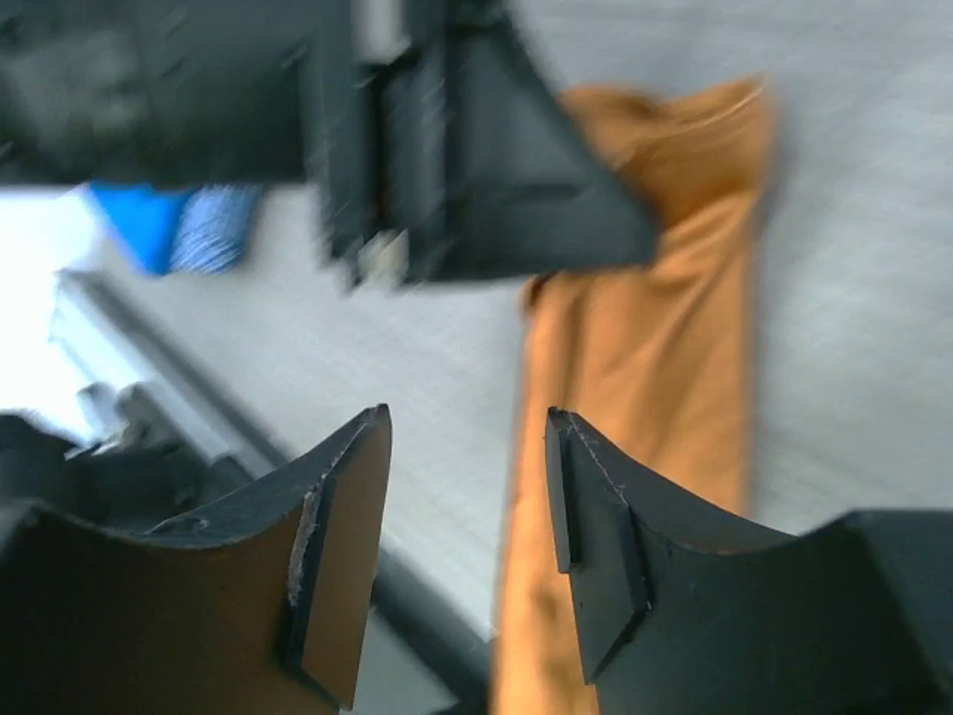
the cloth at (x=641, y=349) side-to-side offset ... 0.06 m right
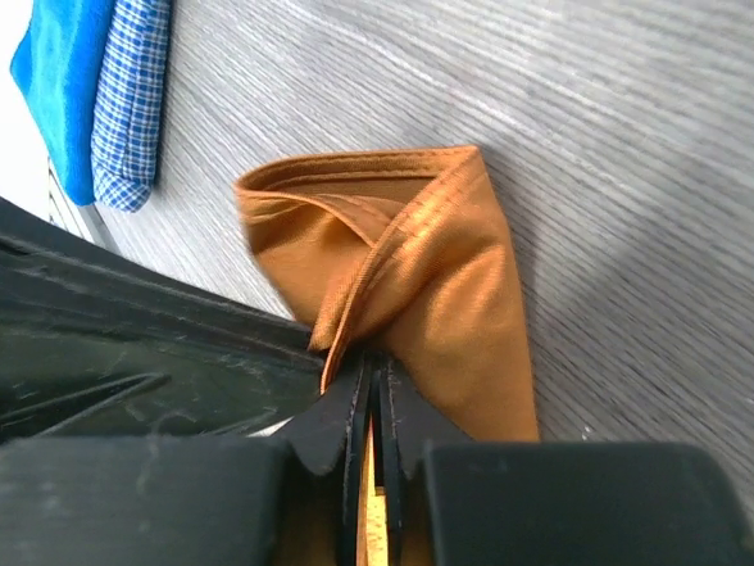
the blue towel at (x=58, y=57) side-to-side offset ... 0.19 m left
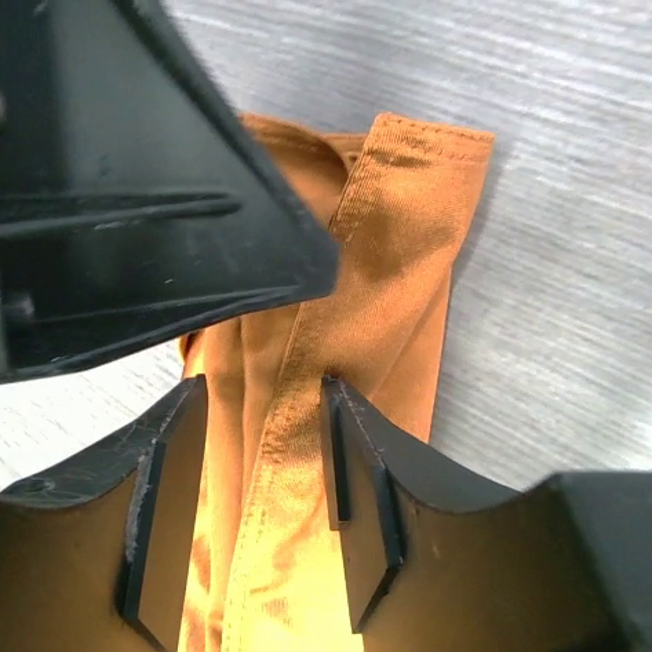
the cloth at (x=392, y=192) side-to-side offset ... 0.04 m right
